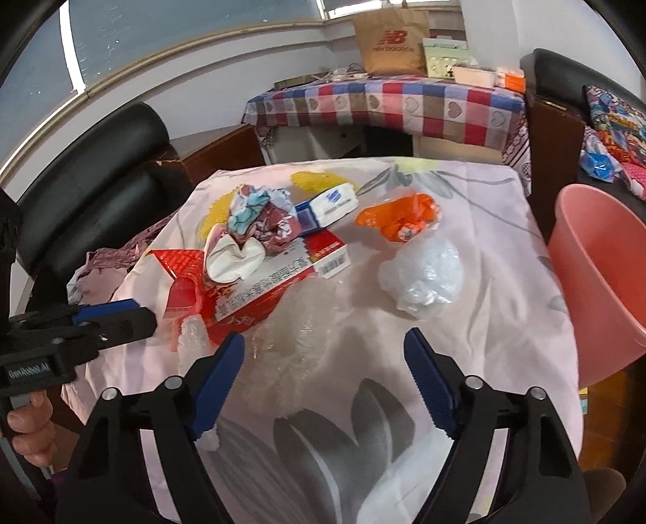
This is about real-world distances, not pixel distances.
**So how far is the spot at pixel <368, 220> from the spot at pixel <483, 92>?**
739 mm.

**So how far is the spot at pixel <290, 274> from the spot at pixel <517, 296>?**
184 mm.

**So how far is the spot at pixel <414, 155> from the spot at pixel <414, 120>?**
178 mm.

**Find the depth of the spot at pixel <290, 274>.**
194 mm.

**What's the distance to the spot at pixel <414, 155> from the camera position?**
869 mm.

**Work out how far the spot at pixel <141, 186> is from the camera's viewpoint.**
660 mm.

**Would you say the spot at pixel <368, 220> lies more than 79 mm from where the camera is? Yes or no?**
Yes.

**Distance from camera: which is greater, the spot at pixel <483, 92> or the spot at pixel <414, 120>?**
The spot at pixel <414, 120>.

